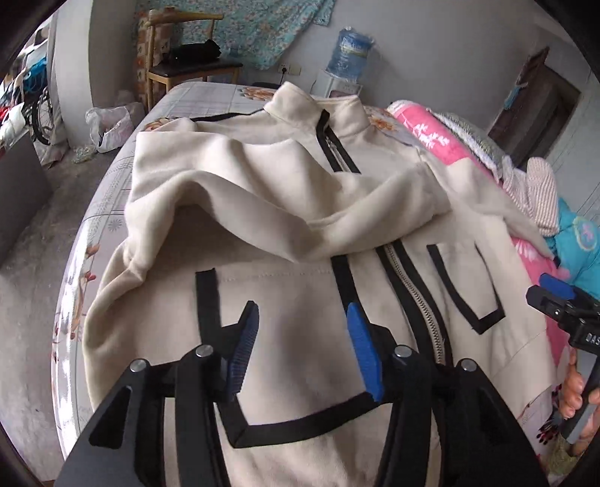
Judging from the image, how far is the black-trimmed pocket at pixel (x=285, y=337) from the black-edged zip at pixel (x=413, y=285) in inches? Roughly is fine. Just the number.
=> 5
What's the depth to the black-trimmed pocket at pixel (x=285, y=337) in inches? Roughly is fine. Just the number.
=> 5
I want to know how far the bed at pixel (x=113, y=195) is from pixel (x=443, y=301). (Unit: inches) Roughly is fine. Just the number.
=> 13
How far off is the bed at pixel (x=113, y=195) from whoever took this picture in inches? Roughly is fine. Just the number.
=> 7
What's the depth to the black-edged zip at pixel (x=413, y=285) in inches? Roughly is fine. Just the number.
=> 7
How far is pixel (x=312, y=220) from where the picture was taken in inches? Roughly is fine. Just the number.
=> 7
